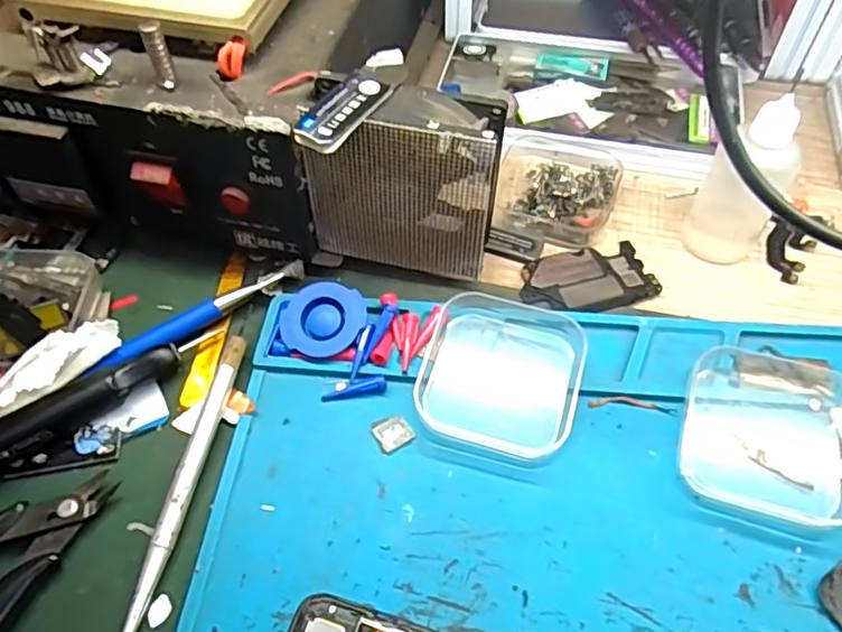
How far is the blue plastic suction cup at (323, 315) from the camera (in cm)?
28.7
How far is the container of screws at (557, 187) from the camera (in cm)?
33.8
